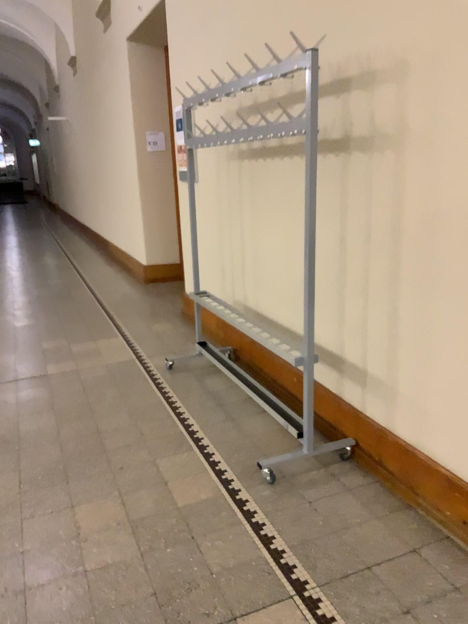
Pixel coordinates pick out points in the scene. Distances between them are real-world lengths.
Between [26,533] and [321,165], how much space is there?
2010 millimetres

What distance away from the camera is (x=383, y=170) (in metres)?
2.07

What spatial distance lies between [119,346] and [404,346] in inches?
98.5

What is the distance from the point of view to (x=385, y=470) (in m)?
2.26

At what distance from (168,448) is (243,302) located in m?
1.30

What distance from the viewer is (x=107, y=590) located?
68.4 inches

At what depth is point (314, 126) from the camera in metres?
2.11

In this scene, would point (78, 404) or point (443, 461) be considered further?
point (78, 404)

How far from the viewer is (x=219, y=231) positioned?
12.8 feet

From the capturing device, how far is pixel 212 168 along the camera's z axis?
3.89m

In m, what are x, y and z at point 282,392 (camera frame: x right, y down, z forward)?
(0.29, 0.51, 3.06)

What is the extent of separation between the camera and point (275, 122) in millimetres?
2346

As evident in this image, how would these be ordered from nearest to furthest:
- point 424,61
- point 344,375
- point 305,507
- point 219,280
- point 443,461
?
1. point 424,61
2. point 443,461
3. point 305,507
4. point 344,375
5. point 219,280

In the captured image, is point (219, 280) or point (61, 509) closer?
point (61, 509)

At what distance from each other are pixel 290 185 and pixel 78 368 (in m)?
1.96

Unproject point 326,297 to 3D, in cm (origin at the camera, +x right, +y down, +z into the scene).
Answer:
(46, -4, 259)

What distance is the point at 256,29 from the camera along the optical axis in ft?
9.70

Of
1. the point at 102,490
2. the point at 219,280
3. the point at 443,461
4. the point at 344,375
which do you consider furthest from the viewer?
the point at 219,280

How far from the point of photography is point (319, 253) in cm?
258

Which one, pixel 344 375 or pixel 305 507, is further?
pixel 344 375

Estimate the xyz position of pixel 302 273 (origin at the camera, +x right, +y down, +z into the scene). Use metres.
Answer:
(0.30, -0.14, 2.25)

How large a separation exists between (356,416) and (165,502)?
0.95m

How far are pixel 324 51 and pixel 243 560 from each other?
214 cm
